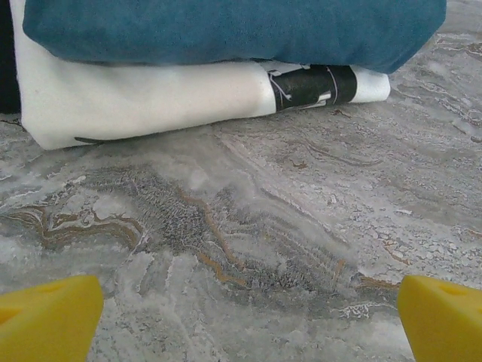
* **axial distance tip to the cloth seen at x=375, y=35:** 11.9 centimeters.
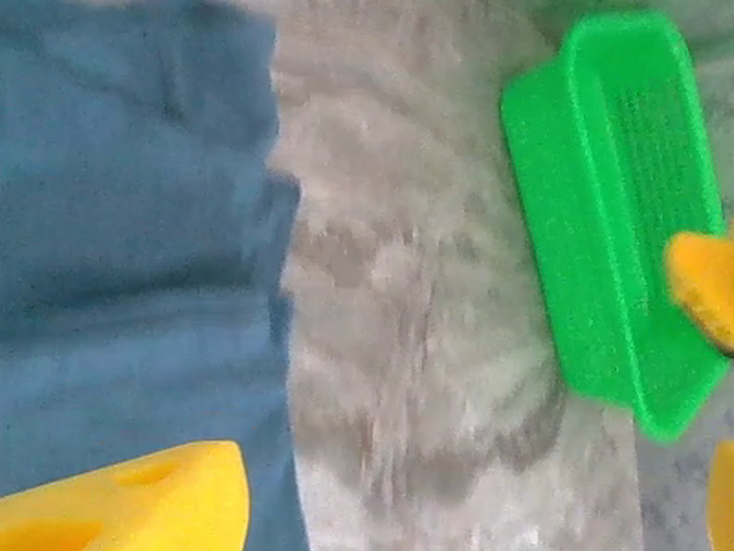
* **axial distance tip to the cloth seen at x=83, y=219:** 24.7 centimeters.
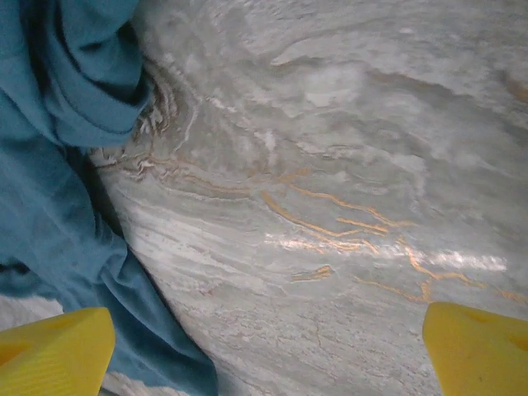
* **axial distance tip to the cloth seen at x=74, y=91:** 8.3 centimeters.
